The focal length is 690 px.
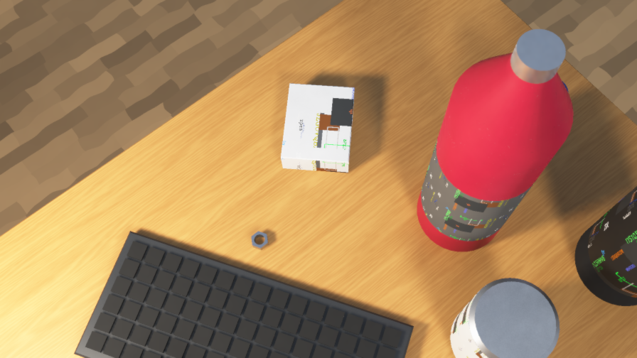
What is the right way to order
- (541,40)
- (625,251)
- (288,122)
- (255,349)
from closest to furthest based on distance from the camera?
(541,40), (625,251), (255,349), (288,122)

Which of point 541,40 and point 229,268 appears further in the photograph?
point 229,268

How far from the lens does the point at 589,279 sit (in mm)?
665

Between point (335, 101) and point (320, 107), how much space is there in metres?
0.016

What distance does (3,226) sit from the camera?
1647 mm

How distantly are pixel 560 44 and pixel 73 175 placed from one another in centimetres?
147.4

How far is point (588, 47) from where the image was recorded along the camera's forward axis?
177.9 cm

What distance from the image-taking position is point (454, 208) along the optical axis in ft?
1.949

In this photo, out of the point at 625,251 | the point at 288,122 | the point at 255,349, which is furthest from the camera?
the point at 288,122

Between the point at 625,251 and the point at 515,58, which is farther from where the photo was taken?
the point at 625,251

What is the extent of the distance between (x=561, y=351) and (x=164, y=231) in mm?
412

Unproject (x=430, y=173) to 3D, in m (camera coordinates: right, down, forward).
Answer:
(0.099, -0.005, 0.607)

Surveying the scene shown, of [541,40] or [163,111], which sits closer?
[541,40]

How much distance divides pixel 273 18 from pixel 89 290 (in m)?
1.272

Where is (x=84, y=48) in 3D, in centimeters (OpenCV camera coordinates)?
(-61.9, -34.6, 182.2)

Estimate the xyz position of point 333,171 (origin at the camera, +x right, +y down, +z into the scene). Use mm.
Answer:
(16, -8, 731)

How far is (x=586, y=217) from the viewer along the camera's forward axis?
707 millimetres

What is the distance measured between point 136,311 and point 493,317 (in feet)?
1.106

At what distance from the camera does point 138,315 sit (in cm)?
66.9

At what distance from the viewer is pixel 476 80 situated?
0.477m

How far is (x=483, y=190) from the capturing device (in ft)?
1.753

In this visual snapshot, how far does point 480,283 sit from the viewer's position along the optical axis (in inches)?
26.98

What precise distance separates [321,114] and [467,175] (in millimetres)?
237
